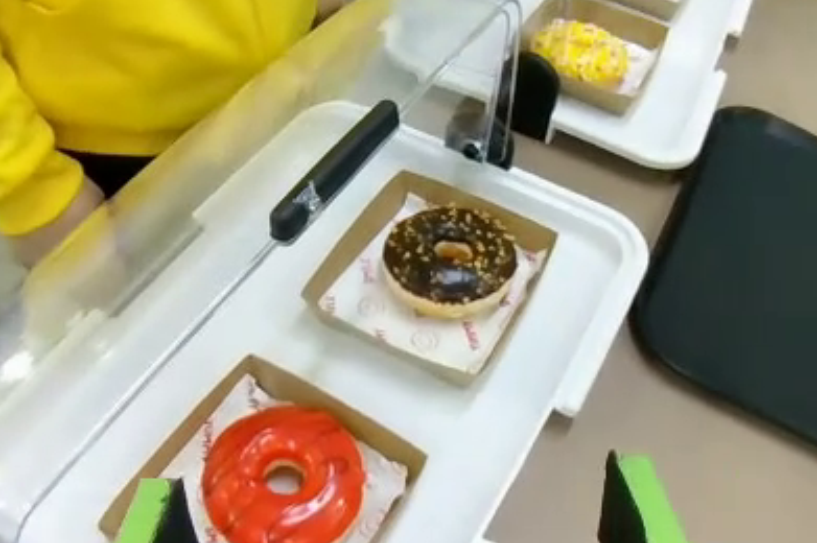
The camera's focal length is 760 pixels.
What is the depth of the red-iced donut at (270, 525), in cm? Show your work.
Actual size ≈ 8.7 cm
Edge pixels: (203, 483), (362, 483)
Size in the image = 362 - 203 = 159 px
Depth = focal length × actual size / size in the image = 760 × 8.7 / 159 = 41.6 cm
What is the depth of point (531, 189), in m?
0.57
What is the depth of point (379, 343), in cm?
48.9
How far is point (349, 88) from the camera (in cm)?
37.7
